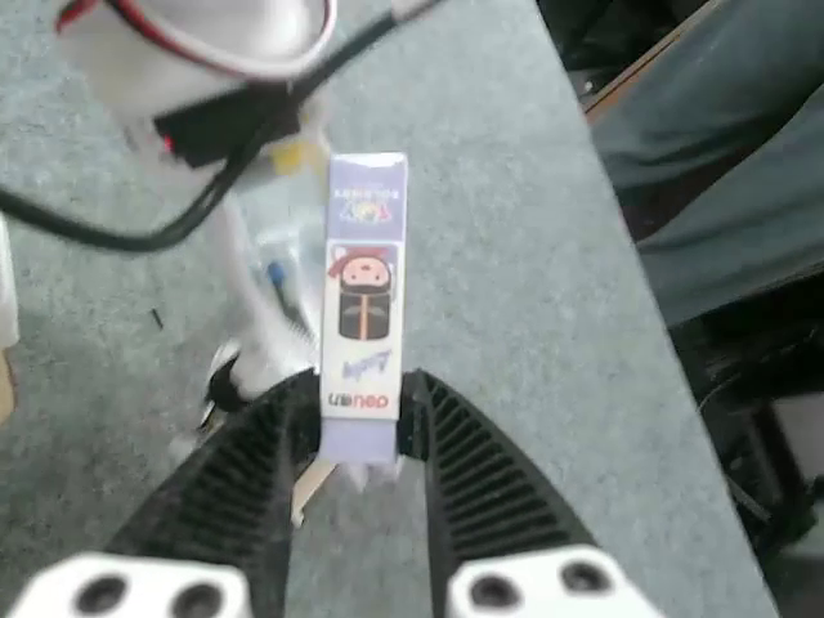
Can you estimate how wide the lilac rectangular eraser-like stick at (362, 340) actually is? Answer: The lilac rectangular eraser-like stick at (362, 340) has a width of 1.7 centimeters.
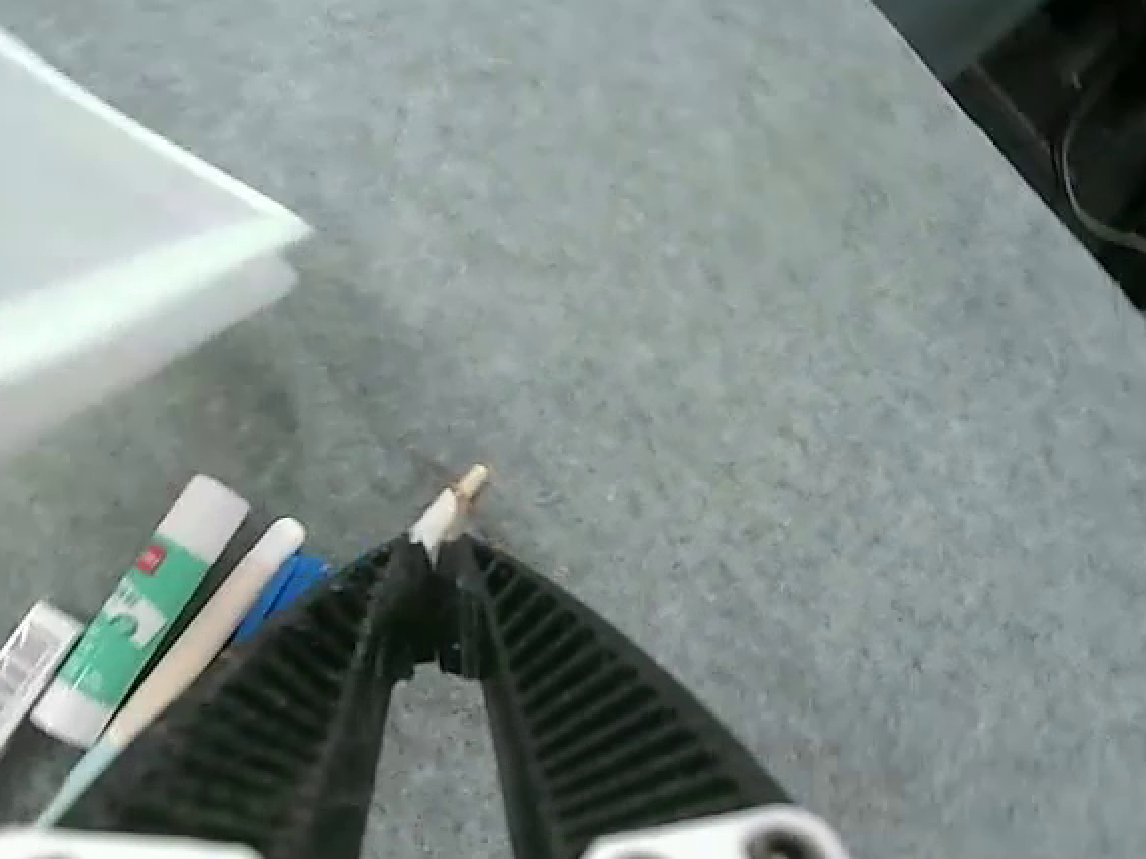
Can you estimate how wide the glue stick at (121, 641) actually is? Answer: The glue stick at (121, 641) has a width of 1.8 centimeters.
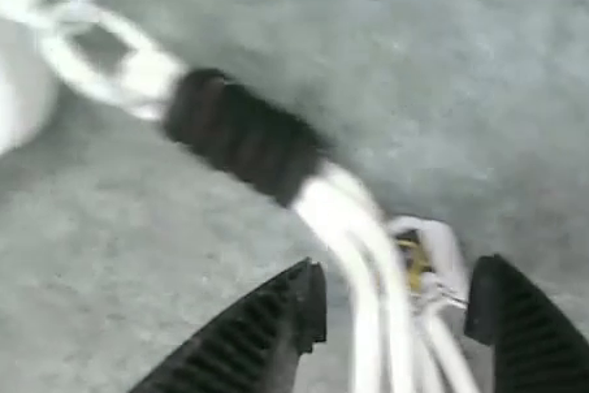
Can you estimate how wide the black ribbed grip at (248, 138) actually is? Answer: The black ribbed grip at (248, 138) has a width of 1.6 centimeters.
